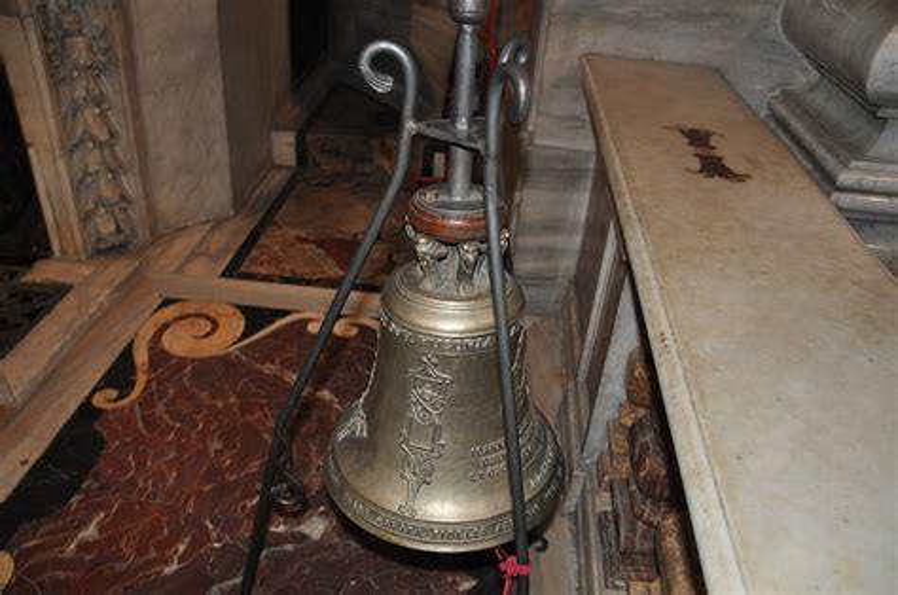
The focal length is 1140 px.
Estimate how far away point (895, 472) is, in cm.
121.8
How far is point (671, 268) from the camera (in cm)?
153.5
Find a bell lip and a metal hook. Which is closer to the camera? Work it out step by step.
Bell lip: at (535, 510), depth ≈ 155.0 cm
Metal hook: at (389, 80), depth ≈ 140.5 cm
Comparison: 140.5 < 155.0
Closer to the camera: metal hook
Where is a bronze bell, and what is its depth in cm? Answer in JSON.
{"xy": [440, 410], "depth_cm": 152.3}
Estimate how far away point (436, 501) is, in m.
1.522
